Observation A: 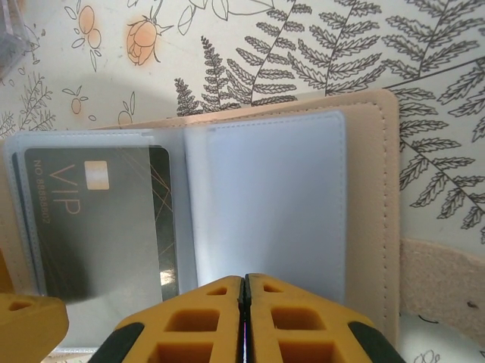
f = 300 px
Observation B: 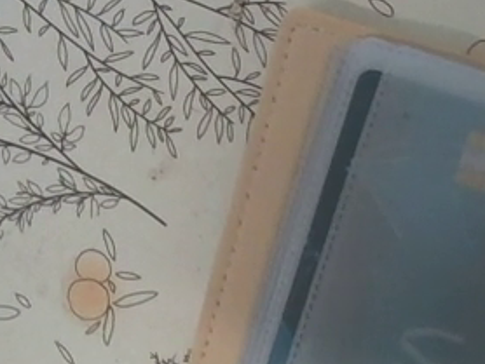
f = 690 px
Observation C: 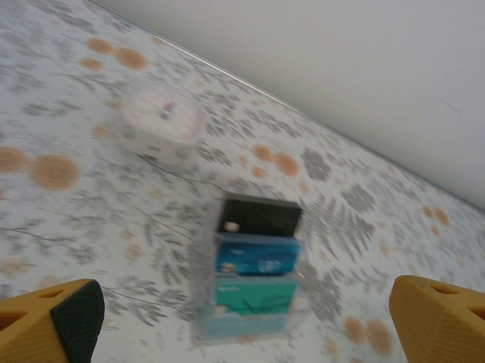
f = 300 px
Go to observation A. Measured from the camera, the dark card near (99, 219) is 4.5 in away.
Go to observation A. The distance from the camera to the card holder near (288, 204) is 3.7 in.
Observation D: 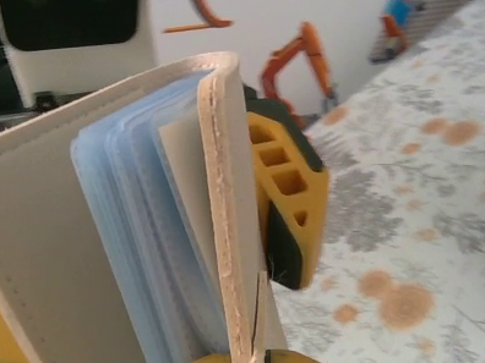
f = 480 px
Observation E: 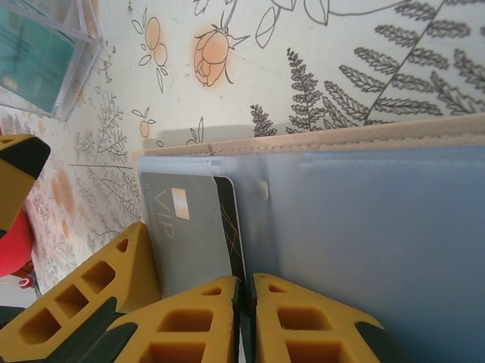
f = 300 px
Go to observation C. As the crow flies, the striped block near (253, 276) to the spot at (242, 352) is 2.9 in.
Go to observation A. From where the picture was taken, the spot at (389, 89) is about 3.2 in away.
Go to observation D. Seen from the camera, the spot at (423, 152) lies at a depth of 21.1 in.
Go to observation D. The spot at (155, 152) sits 3.3 in from the camera.
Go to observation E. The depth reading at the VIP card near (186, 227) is 4.5 in.
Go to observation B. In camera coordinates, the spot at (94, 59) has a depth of 6.5 in.
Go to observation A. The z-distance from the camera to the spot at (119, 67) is 5.3 in.
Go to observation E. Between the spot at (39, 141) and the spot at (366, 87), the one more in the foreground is the spot at (366, 87).
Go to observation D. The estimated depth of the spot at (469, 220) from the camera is 16.8 in.
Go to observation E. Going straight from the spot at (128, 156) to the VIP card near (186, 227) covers 2.8 in.
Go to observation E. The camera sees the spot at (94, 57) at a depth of 6.6 in.
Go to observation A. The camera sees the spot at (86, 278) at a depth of 4.7 in.
